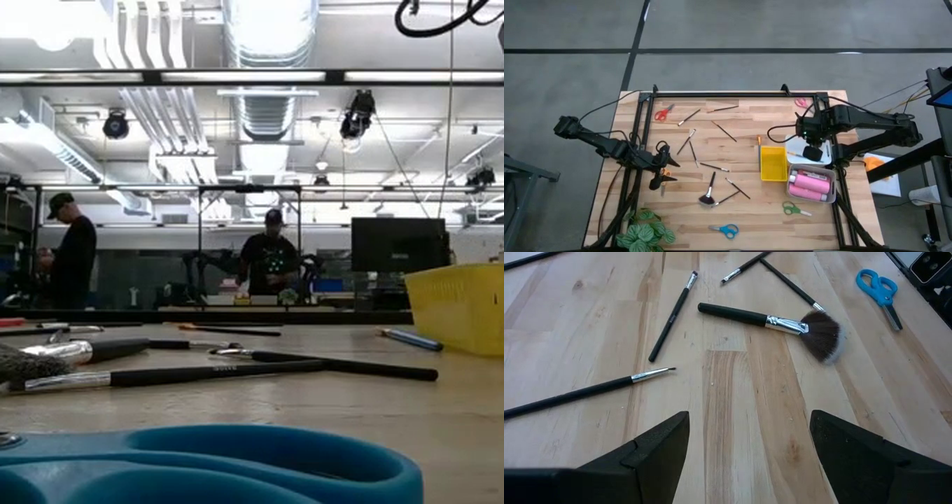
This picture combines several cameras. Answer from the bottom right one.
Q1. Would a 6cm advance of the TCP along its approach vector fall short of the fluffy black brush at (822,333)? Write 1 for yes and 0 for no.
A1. 1

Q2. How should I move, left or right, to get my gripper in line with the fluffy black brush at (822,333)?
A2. right

